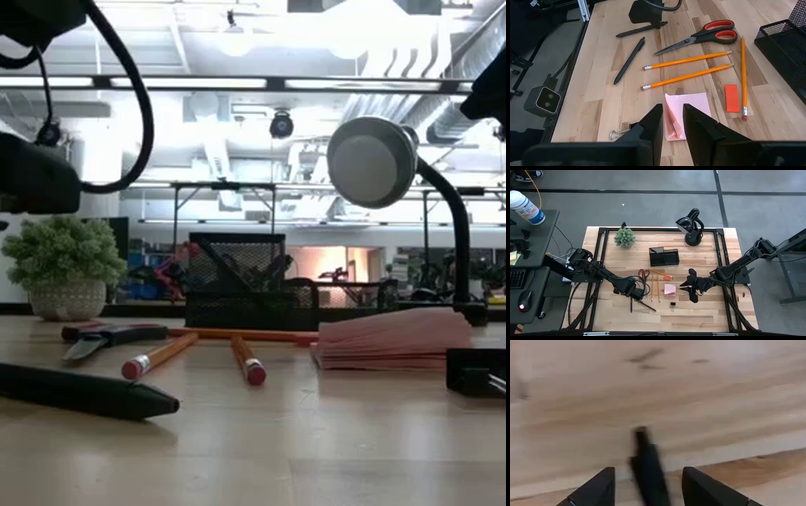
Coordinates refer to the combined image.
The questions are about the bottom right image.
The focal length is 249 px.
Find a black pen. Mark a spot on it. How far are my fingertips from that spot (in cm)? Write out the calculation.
Where the fingertips would meet: at (654, 480), depth ≈ 11.0 cm
Black pen: at (654, 497), depth ≈ 11.1 cm
Forward = object depth − fingertip depth = 11.1 − 11.0 = 0.1 cm
Right of the fingertips ≈ 0.0 cm
Down from the fingertips ≈ 0.8 cm
Total distance = √(forward² + right² + down²) = √(0.1² + 0.0² + 0.8²) = 0.8 cm
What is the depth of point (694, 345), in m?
0.090
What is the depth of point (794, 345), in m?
0.090
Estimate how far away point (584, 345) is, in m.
0.090
